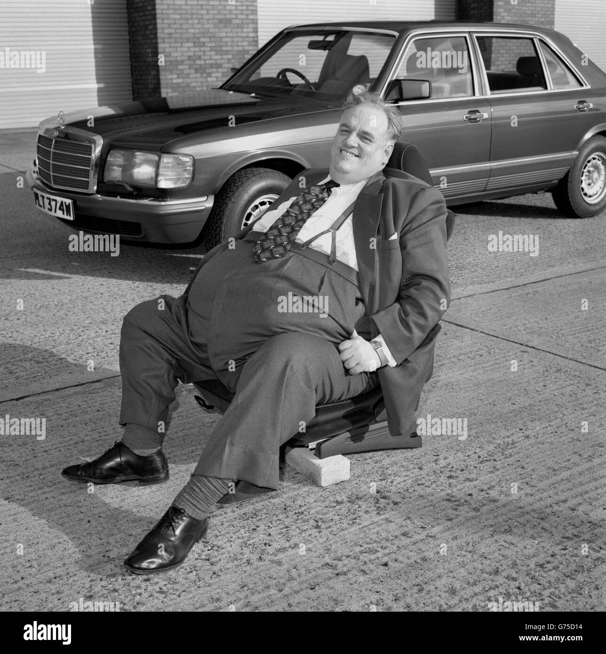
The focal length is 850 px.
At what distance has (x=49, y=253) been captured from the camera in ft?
22.6

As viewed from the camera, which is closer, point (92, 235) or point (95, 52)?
point (92, 235)

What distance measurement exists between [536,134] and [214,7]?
28.1ft

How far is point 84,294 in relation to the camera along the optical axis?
5789 millimetres

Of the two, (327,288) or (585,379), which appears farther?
(585,379)

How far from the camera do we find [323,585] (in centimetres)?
267

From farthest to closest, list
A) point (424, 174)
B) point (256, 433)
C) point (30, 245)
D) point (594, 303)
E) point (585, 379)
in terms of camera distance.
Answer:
point (30, 245)
point (594, 303)
point (585, 379)
point (424, 174)
point (256, 433)

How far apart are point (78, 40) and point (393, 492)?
13.6m

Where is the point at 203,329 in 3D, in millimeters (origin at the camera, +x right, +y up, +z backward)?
(-376, -8, -3201)

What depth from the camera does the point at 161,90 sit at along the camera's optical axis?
14547 millimetres

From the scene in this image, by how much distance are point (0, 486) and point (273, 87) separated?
4.63 metres

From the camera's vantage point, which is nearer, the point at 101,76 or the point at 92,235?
the point at 92,235

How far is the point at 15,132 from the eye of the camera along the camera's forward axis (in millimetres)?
14734

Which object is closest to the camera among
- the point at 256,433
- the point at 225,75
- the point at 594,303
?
the point at 256,433

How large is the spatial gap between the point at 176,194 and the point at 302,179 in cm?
234

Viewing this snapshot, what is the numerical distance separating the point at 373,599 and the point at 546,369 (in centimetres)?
224

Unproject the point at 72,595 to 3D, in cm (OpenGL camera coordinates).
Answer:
(-71, -83, -261)

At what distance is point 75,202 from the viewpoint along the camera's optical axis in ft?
19.6

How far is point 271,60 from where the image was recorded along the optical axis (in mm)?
7516

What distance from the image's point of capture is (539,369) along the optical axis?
176 inches

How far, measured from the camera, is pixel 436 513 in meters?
3.12

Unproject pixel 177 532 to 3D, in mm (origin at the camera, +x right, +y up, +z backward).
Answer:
(-398, -651, -2701)

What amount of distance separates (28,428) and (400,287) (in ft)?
6.01
